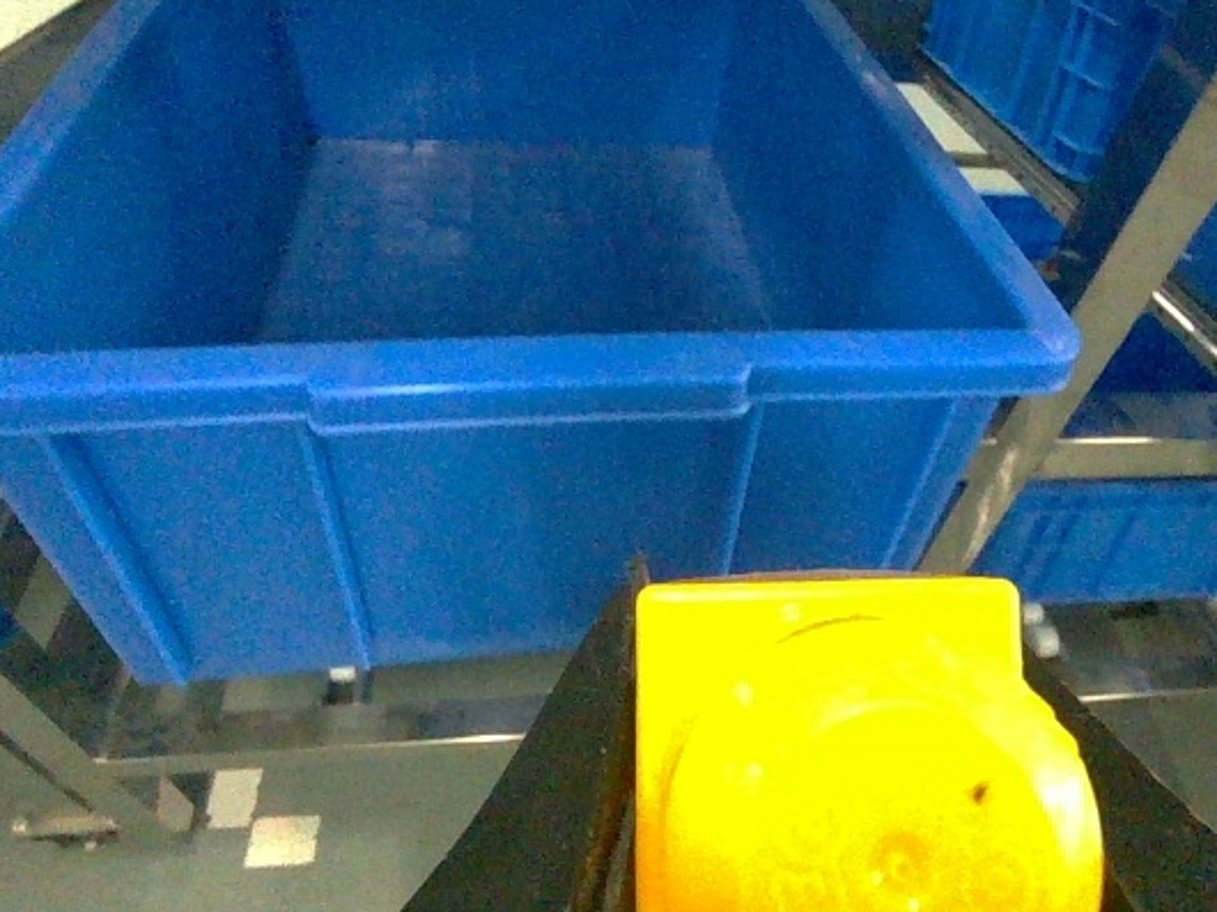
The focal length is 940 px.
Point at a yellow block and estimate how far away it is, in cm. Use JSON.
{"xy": [846, 784], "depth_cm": 6.0}
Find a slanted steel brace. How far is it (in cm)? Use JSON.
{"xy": [1144, 212], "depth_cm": 41.5}
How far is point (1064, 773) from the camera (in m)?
0.061
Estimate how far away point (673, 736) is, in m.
0.071
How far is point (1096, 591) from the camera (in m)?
0.937
